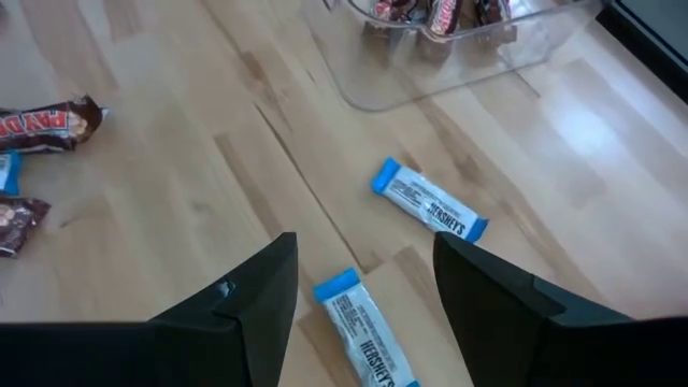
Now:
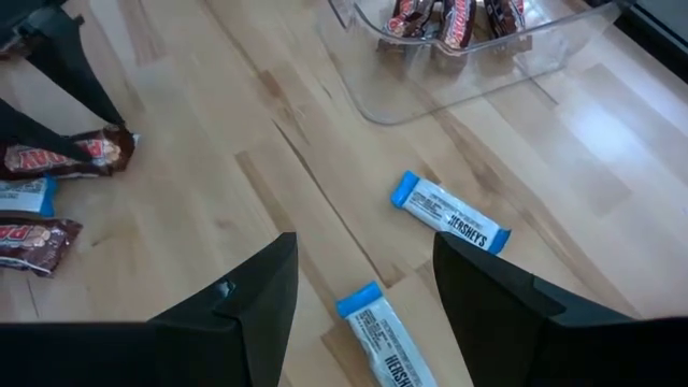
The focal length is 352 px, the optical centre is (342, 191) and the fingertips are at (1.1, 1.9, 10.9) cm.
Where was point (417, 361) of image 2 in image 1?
[392, 347]
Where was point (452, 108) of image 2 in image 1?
[435, 96]
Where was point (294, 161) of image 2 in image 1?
[274, 145]
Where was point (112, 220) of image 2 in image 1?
[82, 200]
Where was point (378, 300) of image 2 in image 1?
[356, 286]
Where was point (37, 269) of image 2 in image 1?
[2, 250]
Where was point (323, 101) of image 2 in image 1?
[306, 85]
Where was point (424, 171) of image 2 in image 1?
[405, 159]
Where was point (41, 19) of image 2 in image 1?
out of view
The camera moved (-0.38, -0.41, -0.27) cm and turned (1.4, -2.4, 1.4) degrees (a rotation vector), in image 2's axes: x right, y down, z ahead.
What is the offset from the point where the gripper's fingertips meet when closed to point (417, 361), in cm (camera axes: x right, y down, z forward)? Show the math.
In image 1: (392, 347)
Lens distortion: small
With the camera's turn undone = (392, 347) rotated by (-1.4, 2.4, -1.4) degrees = (412, 357)
Shift in x = 412 − 417 = -5 px, too small to triangulate
Depth ≈ 22.3 cm
Right of the camera = (x − centre x) × depth ÷ focal length = (417 − 342) × 22.3 ÷ 352 = 4.8 cm
Down from the camera = (y − centre y) × depth ÷ focal length = (361 − 191) × 22.3 ÷ 352 = 10.8 cm
From the fingertips = (right, down, depth) − fingertips = (4.8, 10.8, 22.3) − (1.1, 1.9, 10.9) = (3.7, 8.9, 11.4) cm
Between the fingers? no
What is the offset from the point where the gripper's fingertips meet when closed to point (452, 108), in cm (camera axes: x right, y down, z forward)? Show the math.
In image 1: (435, 96)
Lens distortion: small
With the camera's turn undone = (435, 96) rotated by (-1.4, 2.4, -1.4) degrees = (448, 102)
Shift in y = 102 − 108 = -6 px, too small to triangulate
Depth ≈ 31.4 cm
Right of the camera = (x − centre x) × depth ÷ focal length = (452 − 342) × 31.4 ÷ 352 = 9.8 cm
Down from the camera = (y − centre y) × depth ÷ focal length = (108 − 191) × 31.4 ÷ 352 = -7.4 cm
From the fingertips = (right, down, depth) − fingertips = (9.8, -7.4, 31.4) − (1.1, 1.9, 10.9) = (8.7, -9.3, 20.5) cm
Between the fingers? no
